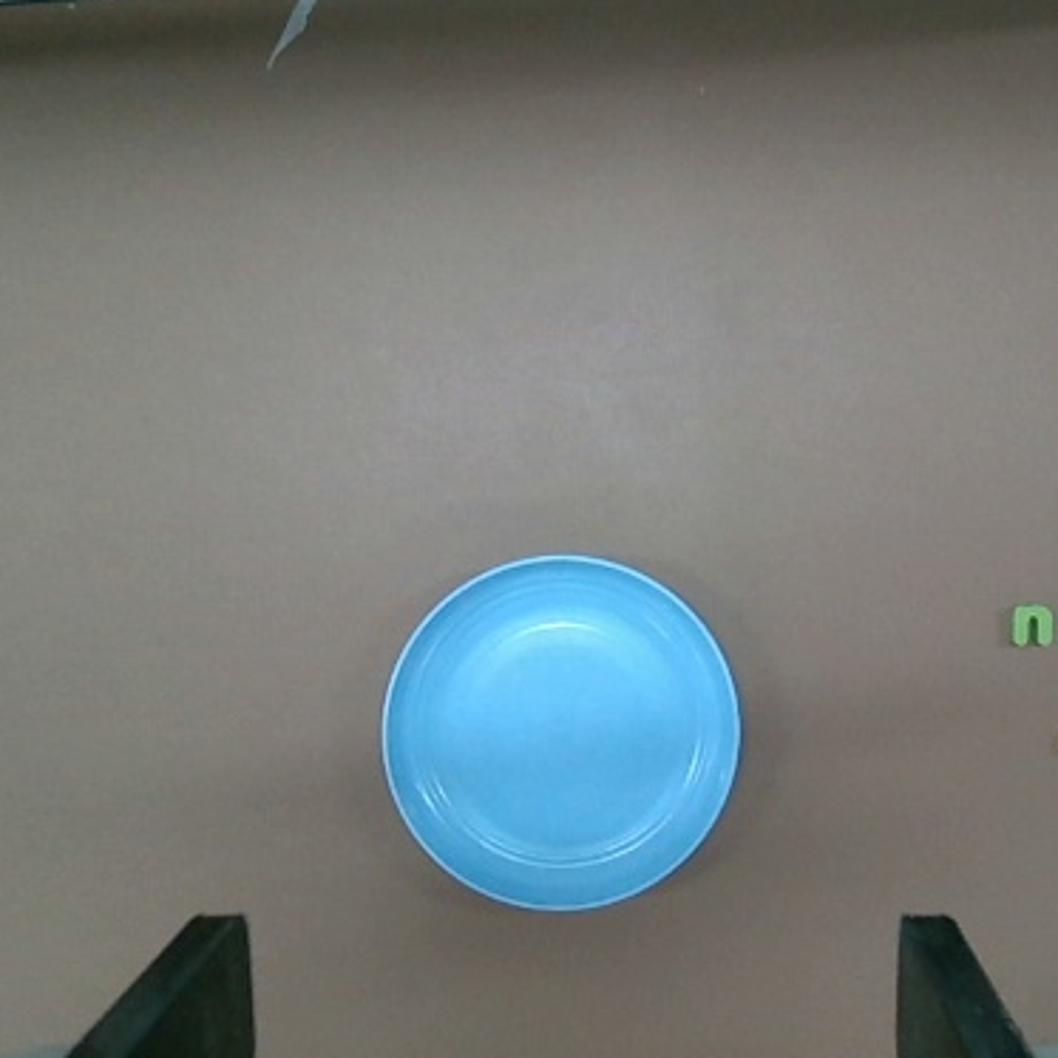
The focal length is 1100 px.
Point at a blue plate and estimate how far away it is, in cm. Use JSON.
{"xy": [560, 696], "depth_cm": 62.9}
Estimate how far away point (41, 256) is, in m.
0.619
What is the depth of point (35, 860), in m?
0.621
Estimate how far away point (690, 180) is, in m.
0.638
